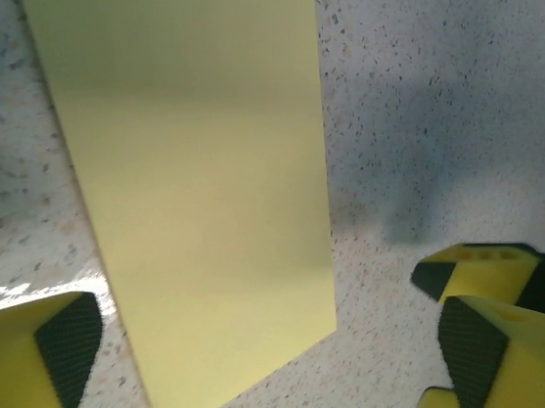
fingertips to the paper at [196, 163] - 7.0 cm
